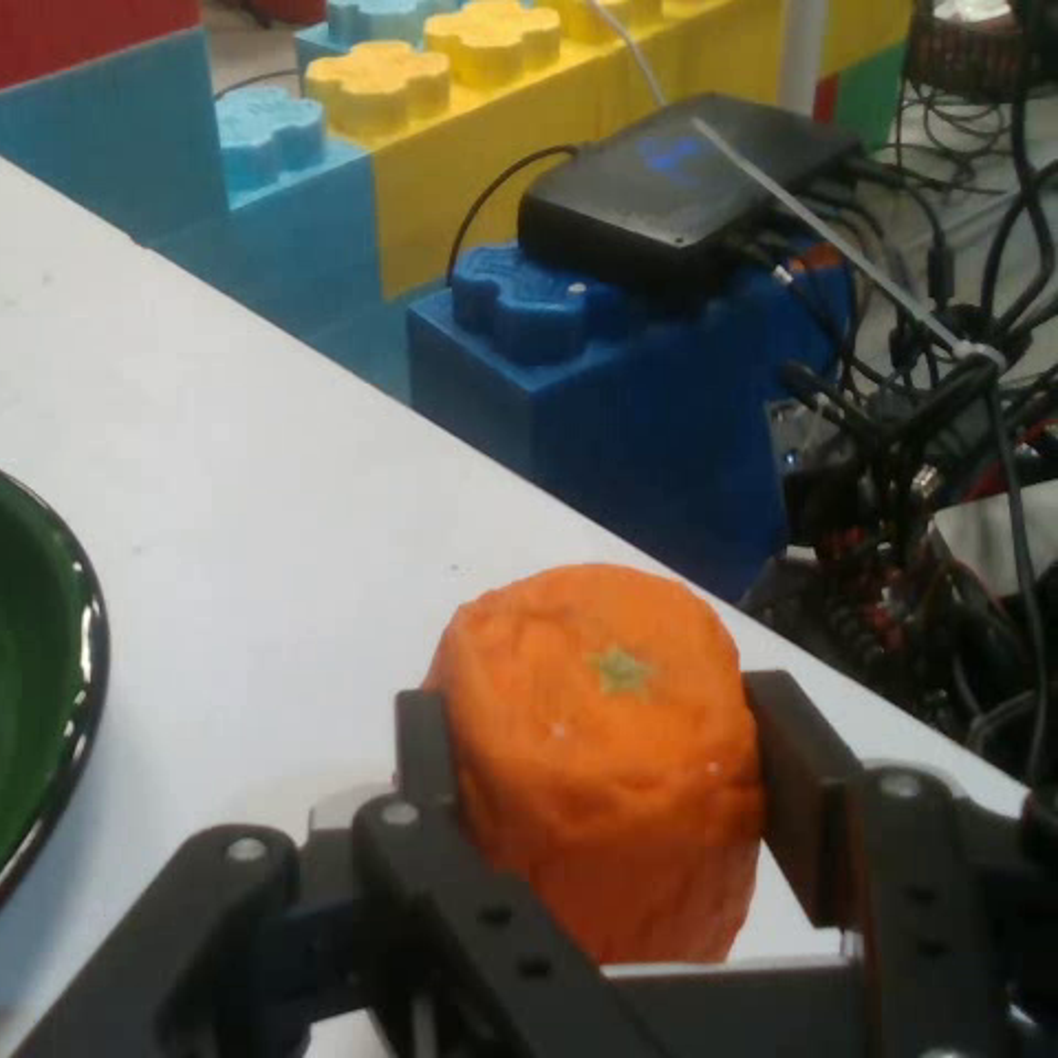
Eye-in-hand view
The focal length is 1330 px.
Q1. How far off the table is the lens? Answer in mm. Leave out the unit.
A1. 229

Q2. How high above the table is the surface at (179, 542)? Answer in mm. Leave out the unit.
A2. 0

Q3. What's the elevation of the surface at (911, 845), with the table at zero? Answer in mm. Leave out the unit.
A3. 126

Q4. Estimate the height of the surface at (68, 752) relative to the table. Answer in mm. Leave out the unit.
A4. 32

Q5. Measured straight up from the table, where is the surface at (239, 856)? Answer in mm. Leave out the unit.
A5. 119

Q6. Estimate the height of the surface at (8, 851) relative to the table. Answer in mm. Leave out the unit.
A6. 33

